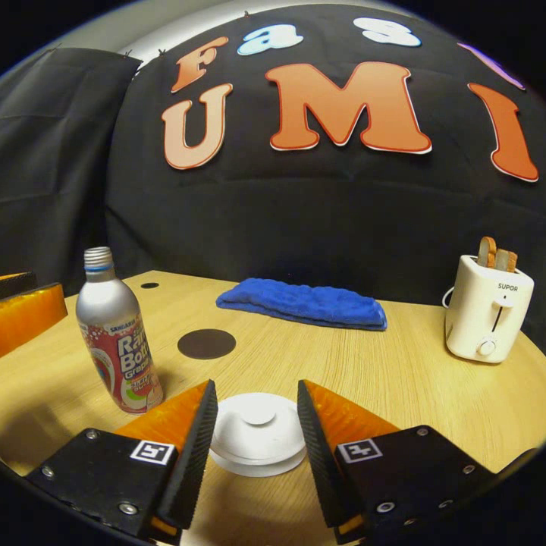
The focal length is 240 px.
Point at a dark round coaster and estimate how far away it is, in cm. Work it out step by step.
Position in the image: (205, 344)
Endpoints: (177, 343), (236, 343)
Apparent size = 236 - 177 = 59 px
Actual size ≈ 9.5 cm
Depth = focal length × actual size / apparent size = 240 × 9.5 / 59 = 38.6 cm
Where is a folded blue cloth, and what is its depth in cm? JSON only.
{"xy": [302, 302], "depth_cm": 48.2}
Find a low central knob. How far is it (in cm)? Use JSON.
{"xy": [259, 414], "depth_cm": 15.0}
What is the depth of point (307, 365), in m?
0.317
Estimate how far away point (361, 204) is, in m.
0.465
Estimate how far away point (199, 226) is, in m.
0.699
